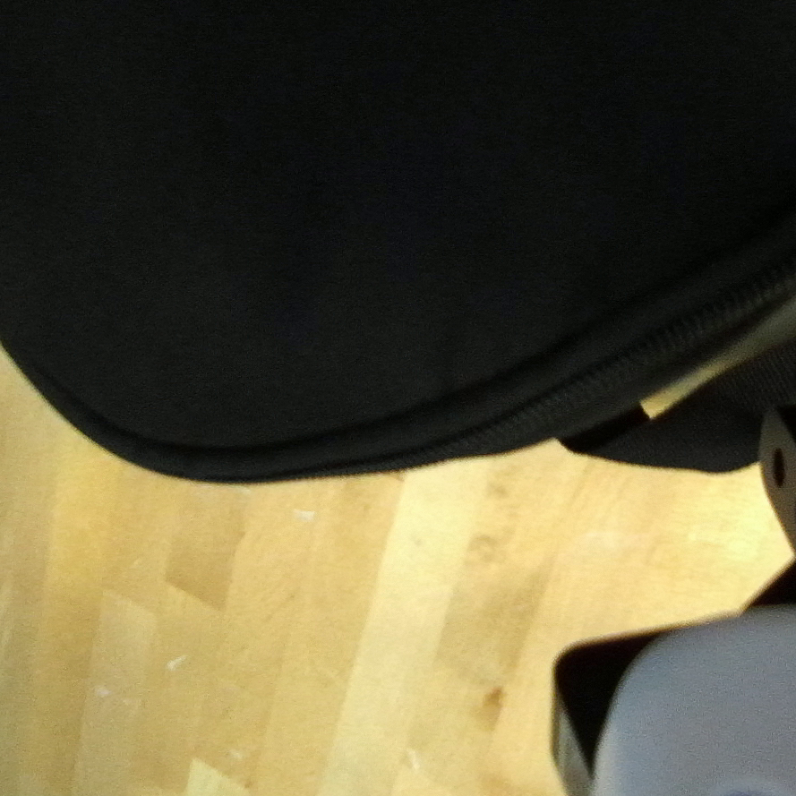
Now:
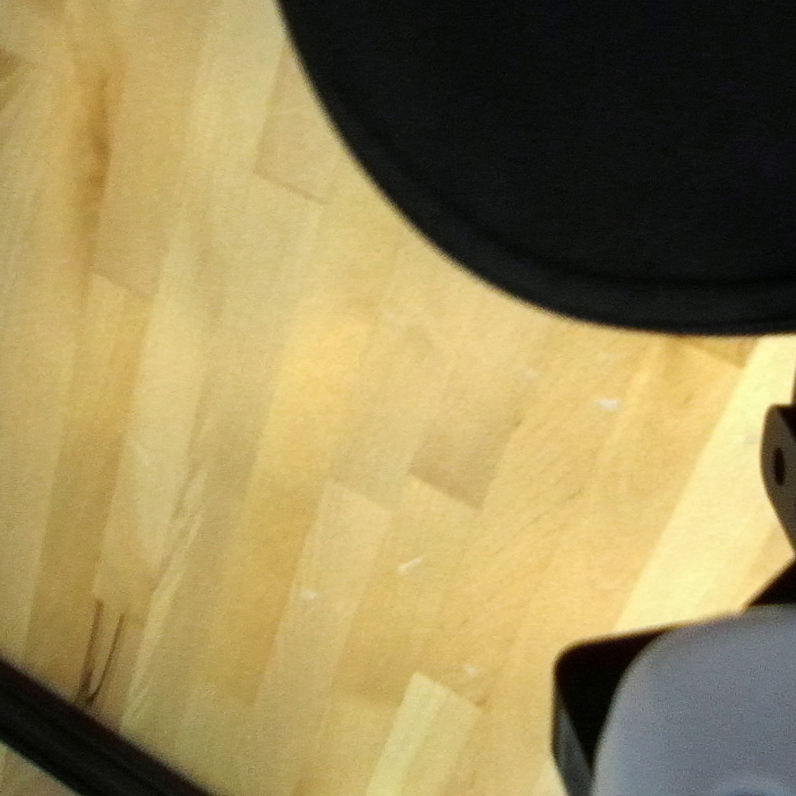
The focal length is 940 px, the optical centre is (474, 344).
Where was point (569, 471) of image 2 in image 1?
[287, 574]
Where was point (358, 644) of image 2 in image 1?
[146, 735]
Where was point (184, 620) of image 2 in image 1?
[6, 720]
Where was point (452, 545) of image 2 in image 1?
[207, 643]
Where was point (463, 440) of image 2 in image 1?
[203, 550]
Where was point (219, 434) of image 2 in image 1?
[15, 552]
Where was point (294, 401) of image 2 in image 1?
[69, 521]
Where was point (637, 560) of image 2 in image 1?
[350, 651]
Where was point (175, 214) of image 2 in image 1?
out of view
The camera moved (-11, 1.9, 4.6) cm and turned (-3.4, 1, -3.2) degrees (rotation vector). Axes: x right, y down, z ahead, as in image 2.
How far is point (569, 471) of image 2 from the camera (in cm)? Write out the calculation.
Match in image 1: (287, 574)
Lens distortion: small
Corrected for the turn = (287, 574) rotated by (3.4, -1, 3.2) degrees = (261, 505)
Disparity in x = 261 - 569 = -308 px
Pixels from centre = 261 - 474 = -213 px
Depth = (focal length * move right - pixels from centre * move ahead) / disparity = (940 * (-11) - (-213) * 4.6) / (-308) = (-10340 - (-979.8)) / (-308) = -9360.2 / (-308) = 30.4 cm
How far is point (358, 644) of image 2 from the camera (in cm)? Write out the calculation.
Match in image 1: (146, 735)
Lens distortion: small
Corrected for the turn = (146, 735) rotated by (3.4, -1, 3.2) degrees = (115, 654)
Disparity in x = 115 - 358 = -243 px
Pixels from centre = 115 - 474 = -359 px
Depth = (focal length * move right - pixels from centre * move ahead) / disparity = (940 * (-11) - (-359) * 4.6) / (-243) = (-10340 - (-1651.4)) / (-243) = -8688.6 / (-243) = 35.8 cm
